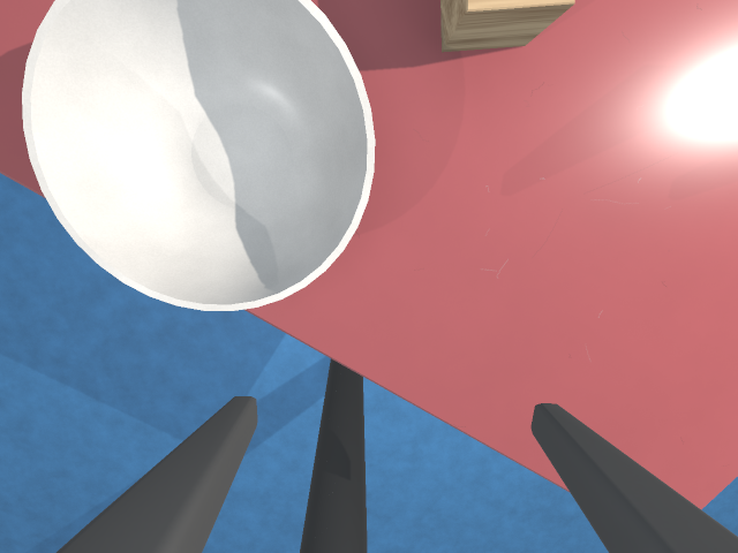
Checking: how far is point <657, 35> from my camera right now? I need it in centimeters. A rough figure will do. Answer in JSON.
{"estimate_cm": 17}
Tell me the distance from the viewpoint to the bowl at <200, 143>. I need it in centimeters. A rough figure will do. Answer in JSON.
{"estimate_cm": 17}
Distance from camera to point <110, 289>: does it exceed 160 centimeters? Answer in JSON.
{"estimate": false}
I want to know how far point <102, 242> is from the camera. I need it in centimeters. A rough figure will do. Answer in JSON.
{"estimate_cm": 14}
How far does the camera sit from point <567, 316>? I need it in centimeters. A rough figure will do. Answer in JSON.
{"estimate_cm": 20}
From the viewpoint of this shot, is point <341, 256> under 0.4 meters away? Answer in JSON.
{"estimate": true}
